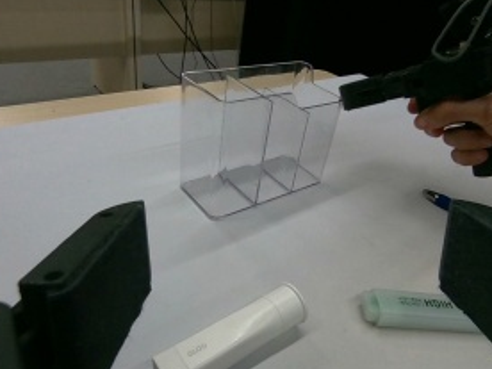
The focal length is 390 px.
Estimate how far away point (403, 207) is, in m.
0.368
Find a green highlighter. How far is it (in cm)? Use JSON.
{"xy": [412, 307], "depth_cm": 24.7}
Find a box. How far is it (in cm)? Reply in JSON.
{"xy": [259, 132], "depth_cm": 28.7}
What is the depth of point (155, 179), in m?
0.348
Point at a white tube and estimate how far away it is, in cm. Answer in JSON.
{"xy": [232, 343], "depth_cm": 20.2}
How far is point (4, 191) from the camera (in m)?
0.302
